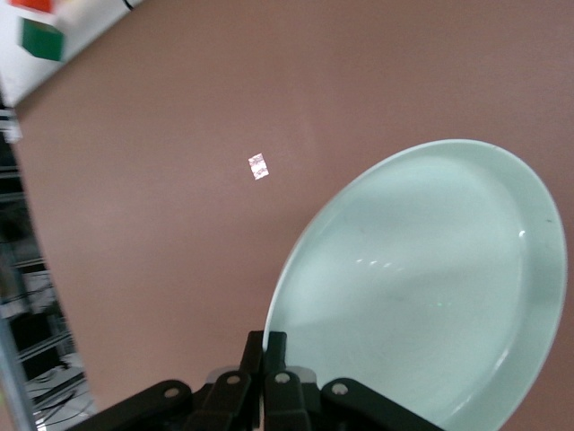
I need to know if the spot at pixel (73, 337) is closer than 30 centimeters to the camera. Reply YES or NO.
NO
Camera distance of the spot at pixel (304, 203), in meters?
roughly 0.437 meters
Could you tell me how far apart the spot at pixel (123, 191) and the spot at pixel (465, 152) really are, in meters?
roughly 0.601 meters
